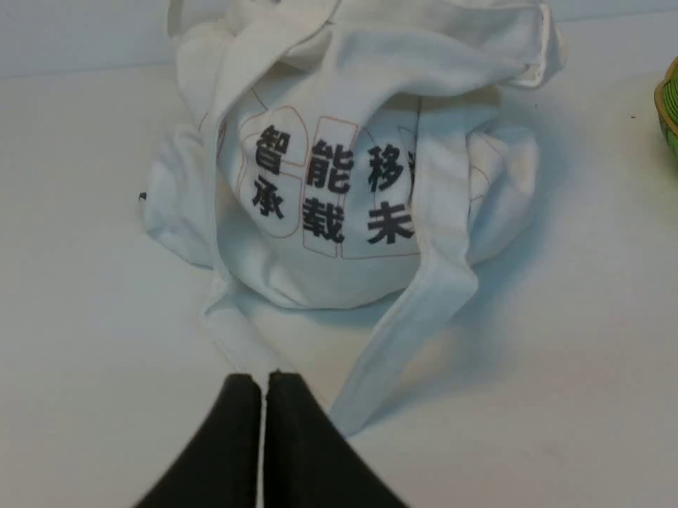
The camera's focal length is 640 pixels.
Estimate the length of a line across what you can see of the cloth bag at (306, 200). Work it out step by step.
Actual size ≈ 19.2 cm
Edge pixels: (148, 180), (521, 228)
Size in the image = sqrt((521 - 148)^2 + (228 - 180)^2) = 376 px
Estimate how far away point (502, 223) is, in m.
0.292
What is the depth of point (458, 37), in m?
0.274
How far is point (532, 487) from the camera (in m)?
0.255
